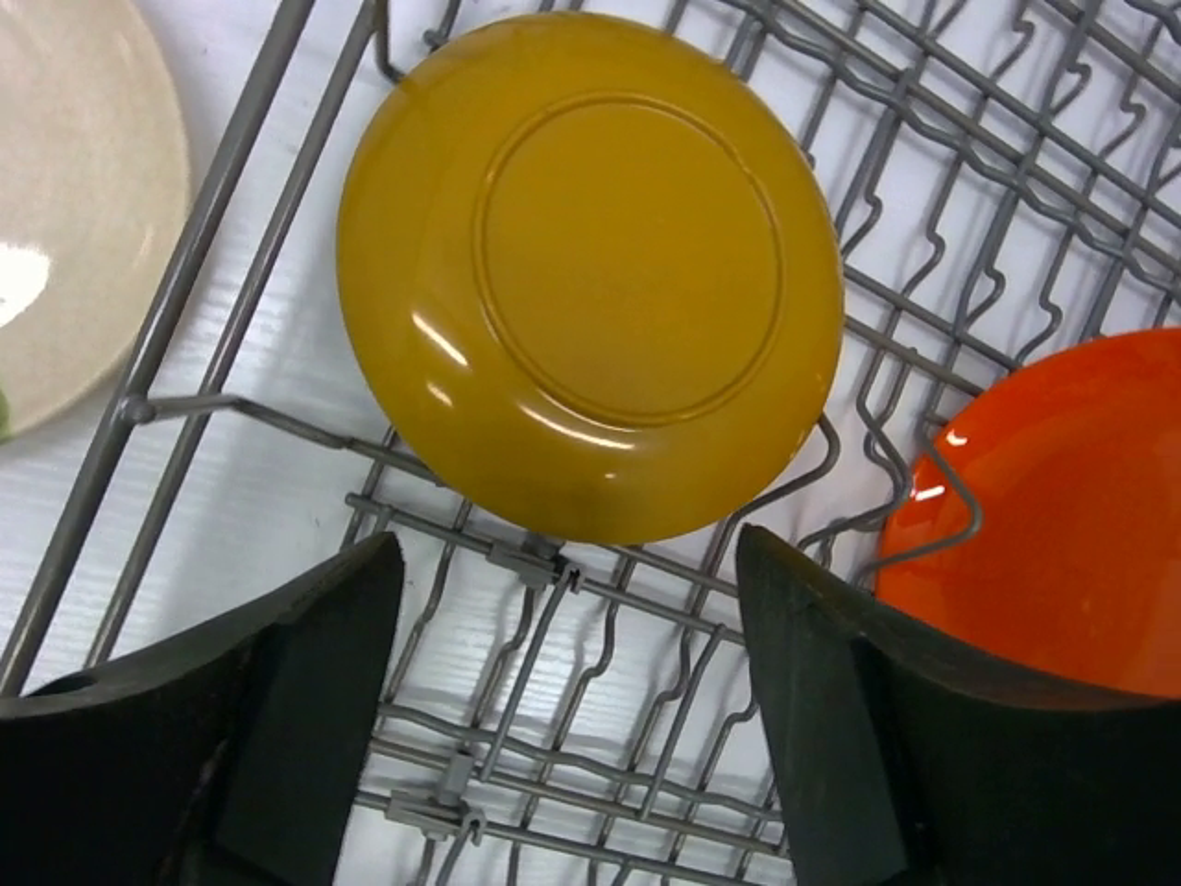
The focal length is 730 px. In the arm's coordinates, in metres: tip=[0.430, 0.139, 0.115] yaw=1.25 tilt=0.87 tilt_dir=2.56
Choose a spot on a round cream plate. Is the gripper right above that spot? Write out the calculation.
Round cream plate: pixel (93, 128)
Going straight down, the gripper lands at: (527, 516)
Offset right in the image ≈ -0.106 m
Offset up in the image ≈ 0.103 m
Image right, in the arm's axes = (cos(yaw), sin(yaw)) = (cos(1.25), sin(1.25)) = (0.315, 0.949)
Image up, in the arm's axes = (-sin(yaw), cos(yaw)) = (-0.949, 0.315)
Move = offset right * image right + offset up * image up = -0.106 * (0.315, 0.949) + 0.103 * (-0.949, 0.315) = (-0.131, -0.068) m
New position = tip + move = (0.430, 0.139) + (-0.131, -0.068) = (0.299, 0.071) m
Distance to move = sqrt((-0.131)^2 + (-0.068)^2) = 0.148 m
Lined up (within 0.02 m)? 0.148 >= 0.02, so no
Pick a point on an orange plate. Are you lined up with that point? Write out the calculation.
Orange plate: pixel (587, 266)
Going straight down, the gripper lands at: (527, 516)
Offset right in the image ≈ 0.016 m
Offset up in the image ≈ 0.064 m
Image right, in the arm's axes = (cos(yaw), sin(yaw)) = (cos(1.25), sin(1.25)) = (0.315, 0.949)
Image up, in the arm's axes = (-sin(yaw), cos(yaw)) = (-0.949, 0.315)
Move = offset right * image right + offset up * image up = 0.016 * (0.315, 0.949) + 0.064 * (-0.949, 0.315) = (-0.056, 0.035) m
New position = tip + move = (0.430, 0.139) + (-0.056, 0.035) = (0.374, 0.174) m
Distance to move = sqrt((-0.056)^2 + 0.035^2) = 0.066 m
Lined up (within 0.02 m)? 0.066 >= 0.02, so no
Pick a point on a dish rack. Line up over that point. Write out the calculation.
Dish rack: pixel (999, 170)
Going straight down, the gripper lands at: (527, 516)
Offset right in the image ≈ 0.181 m
Offset up in the image ≈ 0.113 m
Image right, in the arm's axes = (cos(yaw), sin(yaw)) = (cos(1.25), sin(1.25)) = (0.315, 0.949)
Image up, in the arm's axes = (-sin(yaw), cos(yaw)) = (-0.949, 0.315)
Move = offset right * image right + offset up * image up = 0.181 * (0.315, 0.949) + 0.113 * (-0.949, 0.315) = (-0.050, 0.207) m
New position = tip + move = (0.430, 0.139) + (-0.050, 0.207) = (0.380, 0.346) m
Distance to move = sqrt((-0.050)^2 + 0.207^2) = 0.213 m
Already lined up (within 0.02 m)? 0.213 >= 0.02, so no
